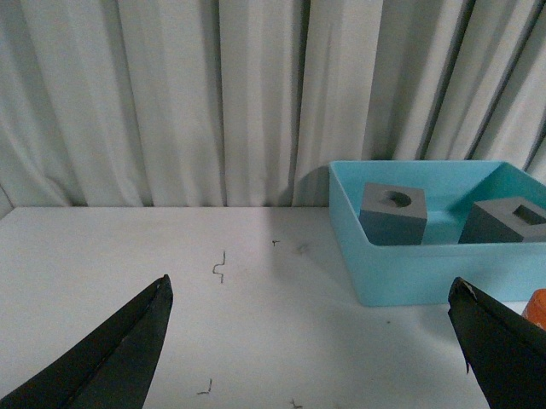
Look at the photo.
Compared with the jaws, is the boxed cube near 393,210 on the left or the right?
Right
What is the remaining forward travel for the fingers to reach the boxed cube near 393,210?
32.7 centimetres
